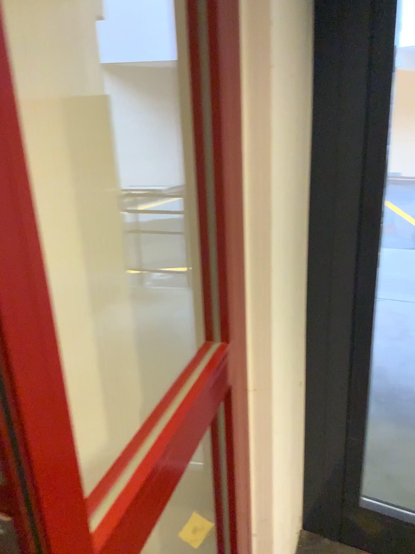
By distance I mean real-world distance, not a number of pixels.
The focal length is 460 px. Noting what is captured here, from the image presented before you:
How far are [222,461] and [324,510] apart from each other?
0.91m

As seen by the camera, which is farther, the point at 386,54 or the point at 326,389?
the point at 326,389

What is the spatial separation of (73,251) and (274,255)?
0.57 metres

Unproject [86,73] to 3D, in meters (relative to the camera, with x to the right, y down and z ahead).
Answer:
(-0.28, -0.47, 1.09)

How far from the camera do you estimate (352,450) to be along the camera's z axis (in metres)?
1.55

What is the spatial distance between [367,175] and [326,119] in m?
0.19

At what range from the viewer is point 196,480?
124cm

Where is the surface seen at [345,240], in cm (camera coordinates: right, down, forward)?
(41, -9, 135)

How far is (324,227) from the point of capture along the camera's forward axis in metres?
1.37

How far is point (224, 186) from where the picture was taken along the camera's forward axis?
32.4 inches

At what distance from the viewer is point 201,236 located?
2.85ft

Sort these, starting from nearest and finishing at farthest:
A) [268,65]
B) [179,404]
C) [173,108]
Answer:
[179,404] < [268,65] < [173,108]

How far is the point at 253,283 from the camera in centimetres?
101

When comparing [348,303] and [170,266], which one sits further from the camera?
[348,303]

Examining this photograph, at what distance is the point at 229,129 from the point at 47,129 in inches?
22.6

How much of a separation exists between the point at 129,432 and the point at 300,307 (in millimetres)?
650

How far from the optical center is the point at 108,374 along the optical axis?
4.48ft

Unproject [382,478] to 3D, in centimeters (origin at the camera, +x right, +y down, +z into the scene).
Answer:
(77, 91, 201)

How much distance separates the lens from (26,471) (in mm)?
378

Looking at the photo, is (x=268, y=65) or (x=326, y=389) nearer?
(x=268, y=65)

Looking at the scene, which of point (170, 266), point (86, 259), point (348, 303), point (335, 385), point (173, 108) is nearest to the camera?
point (173, 108)

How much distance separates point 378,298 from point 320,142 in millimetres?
2179

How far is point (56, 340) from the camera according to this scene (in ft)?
4.22
